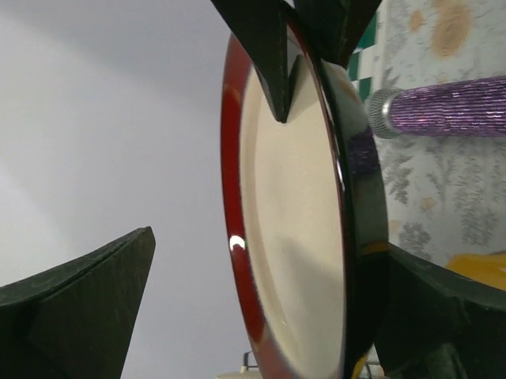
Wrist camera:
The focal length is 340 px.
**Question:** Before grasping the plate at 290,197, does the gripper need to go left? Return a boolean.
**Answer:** False

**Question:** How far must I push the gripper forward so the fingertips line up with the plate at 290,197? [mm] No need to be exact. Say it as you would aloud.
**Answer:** Twenty-two millimetres.

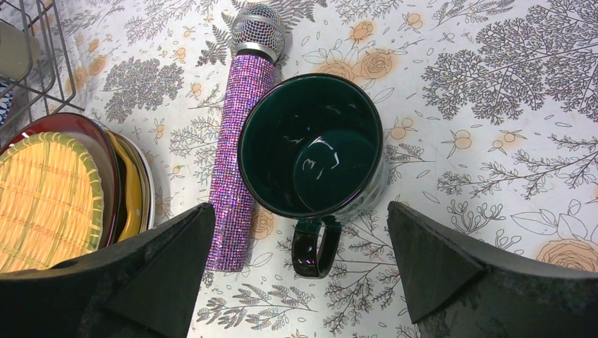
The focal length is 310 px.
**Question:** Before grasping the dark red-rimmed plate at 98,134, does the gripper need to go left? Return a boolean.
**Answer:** True

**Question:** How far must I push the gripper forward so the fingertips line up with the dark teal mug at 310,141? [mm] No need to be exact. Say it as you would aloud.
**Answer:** One hundred two millimetres.

